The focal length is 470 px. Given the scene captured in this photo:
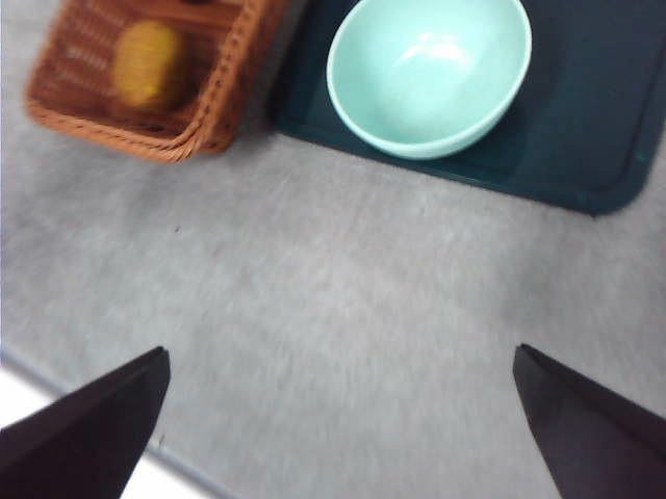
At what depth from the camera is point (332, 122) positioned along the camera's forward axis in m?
0.35

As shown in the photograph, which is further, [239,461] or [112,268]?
[112,268]

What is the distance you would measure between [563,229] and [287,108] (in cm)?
21.8

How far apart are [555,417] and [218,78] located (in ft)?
0.96

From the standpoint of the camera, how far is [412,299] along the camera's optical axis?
0.31 metres

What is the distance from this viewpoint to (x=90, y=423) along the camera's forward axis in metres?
0.09

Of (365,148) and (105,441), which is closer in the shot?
(105,441)

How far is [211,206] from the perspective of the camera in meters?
0.37

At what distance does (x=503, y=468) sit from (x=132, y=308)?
29.0 cm

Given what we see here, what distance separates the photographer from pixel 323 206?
343mm

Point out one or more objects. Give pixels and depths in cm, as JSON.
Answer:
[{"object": "bowl", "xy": [429, 73], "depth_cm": 33.0}]

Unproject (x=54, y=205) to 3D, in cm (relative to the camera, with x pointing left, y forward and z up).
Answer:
(25.9, 42.7, 3.9)

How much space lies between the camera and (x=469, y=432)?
11.01 inches

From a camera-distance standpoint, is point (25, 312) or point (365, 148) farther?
point (25, 312)

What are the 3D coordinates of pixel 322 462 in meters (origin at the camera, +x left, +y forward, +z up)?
(0.012, 0.303, -0.138)

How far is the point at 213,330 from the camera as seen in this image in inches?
13.68

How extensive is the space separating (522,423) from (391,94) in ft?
0.75

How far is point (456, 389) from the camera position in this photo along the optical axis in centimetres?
28.7
